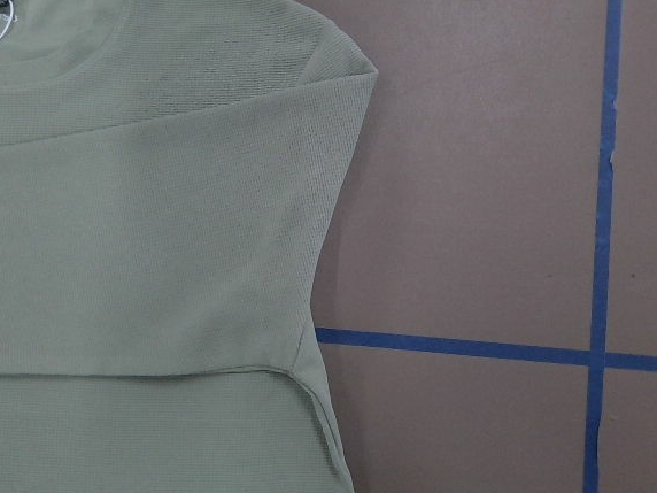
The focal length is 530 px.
[request] How far away does pixel x=348, y=268 sit from the point where this was shot?
[reply] 354 mm
[request] Camera-to-pixel x=105, y=12 range?
[reply] 380 mm
[request] What's the depth to pixel x=430, y=74?
[reply] 366 mm
[request] Range to pixel x=244, y=198?
[reply] 359 mm
[request] Could you estimate how far pixel x=541, y=247 is from the camera?
[reply] 350 mm
